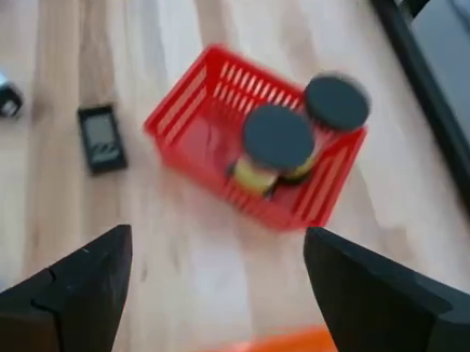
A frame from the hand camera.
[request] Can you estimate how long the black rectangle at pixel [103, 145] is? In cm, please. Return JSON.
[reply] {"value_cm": 6.3}
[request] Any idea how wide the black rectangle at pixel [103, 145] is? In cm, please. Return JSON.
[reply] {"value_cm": 3.1}
